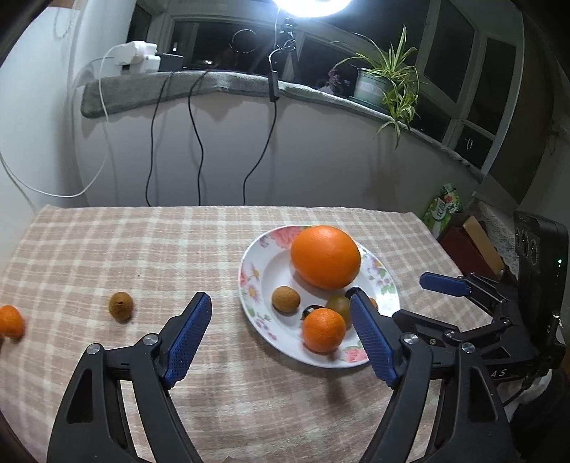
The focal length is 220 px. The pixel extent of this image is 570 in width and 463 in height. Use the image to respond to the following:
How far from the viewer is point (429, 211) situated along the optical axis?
0.76 m

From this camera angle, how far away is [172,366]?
2.44 inches

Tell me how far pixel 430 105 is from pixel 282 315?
1.93m

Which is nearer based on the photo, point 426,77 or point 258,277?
point 258,277

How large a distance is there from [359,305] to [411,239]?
36.3 cm

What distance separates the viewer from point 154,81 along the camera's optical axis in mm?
286

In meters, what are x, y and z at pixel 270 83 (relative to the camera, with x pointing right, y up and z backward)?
(-0.020, 0.298, -0.351)

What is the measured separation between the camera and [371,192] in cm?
63.7

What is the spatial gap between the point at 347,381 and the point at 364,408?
35 millimetres

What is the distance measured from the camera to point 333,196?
24.05 inches

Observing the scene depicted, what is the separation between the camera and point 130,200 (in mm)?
444

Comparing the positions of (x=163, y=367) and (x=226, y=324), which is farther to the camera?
(x=226, y=324)

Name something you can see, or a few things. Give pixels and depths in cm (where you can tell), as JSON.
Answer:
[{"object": "mandarin", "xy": [11, 321]}, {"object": "white flowered plate", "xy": [257, 271], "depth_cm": 21.7}, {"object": "potted plant", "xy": [381, 86], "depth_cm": 43.9}, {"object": "loose brown longan", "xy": [120, 305], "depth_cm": 15.1}]

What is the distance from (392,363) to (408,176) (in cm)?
72.9

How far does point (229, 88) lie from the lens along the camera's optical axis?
33.9 cm

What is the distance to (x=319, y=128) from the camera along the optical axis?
0.46 metres

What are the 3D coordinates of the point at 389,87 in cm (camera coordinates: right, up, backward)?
(29.2, 40.1, -43.1)

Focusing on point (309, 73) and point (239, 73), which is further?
point (309, 73)
